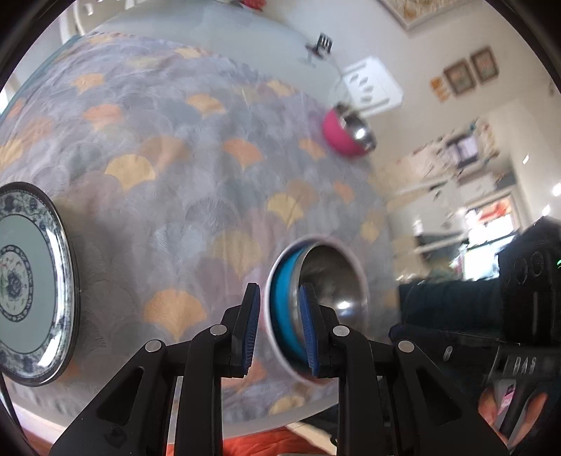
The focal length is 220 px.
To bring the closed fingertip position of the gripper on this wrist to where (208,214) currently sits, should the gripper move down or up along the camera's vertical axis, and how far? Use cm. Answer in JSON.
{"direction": "up", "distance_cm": 5.5}

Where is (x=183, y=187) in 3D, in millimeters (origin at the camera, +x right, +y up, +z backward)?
(-100, 48, -207)

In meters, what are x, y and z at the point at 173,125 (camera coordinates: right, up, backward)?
(-0.128, 0.133, -0.216)

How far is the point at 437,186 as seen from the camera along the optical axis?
3.127 ft

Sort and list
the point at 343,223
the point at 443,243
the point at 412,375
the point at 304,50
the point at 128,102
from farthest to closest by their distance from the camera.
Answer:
1. the point at 443,243
2. the point at 304,50
3. the point at 343,223
4. the point at 128,102
5. the point at 412,375

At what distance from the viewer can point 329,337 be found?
75 millimetres

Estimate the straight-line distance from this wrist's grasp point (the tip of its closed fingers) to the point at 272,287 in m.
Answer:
0.03

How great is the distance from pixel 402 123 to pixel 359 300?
1485 millimetres

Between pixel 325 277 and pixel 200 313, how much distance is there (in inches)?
5.12

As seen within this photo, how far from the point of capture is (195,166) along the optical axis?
0.725ft

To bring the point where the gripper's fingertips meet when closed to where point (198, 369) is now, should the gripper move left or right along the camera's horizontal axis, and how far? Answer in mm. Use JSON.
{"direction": "left", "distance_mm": 25}

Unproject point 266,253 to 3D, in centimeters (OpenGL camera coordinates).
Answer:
(-1.3, -2.2, -24.5)

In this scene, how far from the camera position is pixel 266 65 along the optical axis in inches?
14.93

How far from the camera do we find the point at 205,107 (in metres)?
0.25

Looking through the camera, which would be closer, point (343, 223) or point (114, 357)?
point (114, 357)

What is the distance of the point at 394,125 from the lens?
1201 mm

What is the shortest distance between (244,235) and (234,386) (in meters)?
0.17

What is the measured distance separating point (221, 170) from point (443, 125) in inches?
66.73

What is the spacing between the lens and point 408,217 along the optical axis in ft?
3.49

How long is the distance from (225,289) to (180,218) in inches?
3.30

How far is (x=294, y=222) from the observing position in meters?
0.28

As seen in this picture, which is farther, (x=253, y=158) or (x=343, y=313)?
(x=253, y=158)

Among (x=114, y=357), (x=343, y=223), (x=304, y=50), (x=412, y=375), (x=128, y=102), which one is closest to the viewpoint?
(x=412, y=375)

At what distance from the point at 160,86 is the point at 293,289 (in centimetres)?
30.9

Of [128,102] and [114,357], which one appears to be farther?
[128,102]

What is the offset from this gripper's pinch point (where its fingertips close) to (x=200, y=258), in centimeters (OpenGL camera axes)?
(-7.6, 1.1, -6.9)

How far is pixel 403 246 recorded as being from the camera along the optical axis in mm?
1076
